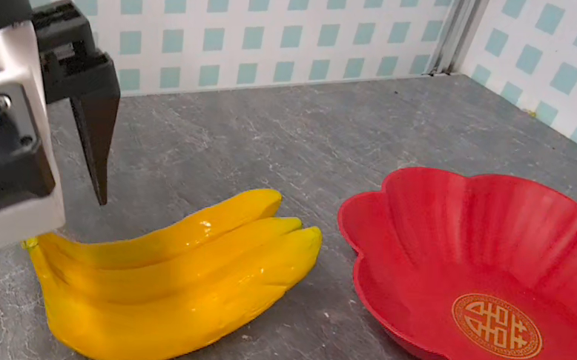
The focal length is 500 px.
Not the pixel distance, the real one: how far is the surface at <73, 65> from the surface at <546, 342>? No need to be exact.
approx 15 inches
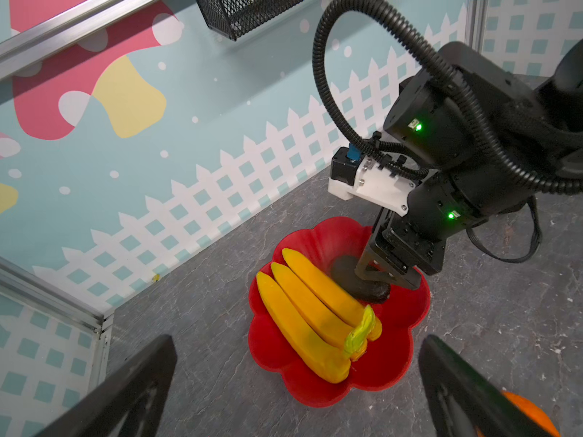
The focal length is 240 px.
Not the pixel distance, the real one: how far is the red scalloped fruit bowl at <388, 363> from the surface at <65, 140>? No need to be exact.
approx 23 inches
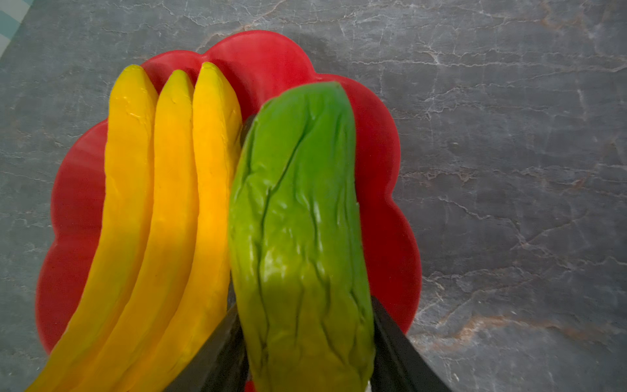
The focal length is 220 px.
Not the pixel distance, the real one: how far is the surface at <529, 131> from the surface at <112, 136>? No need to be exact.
approx 12 inches
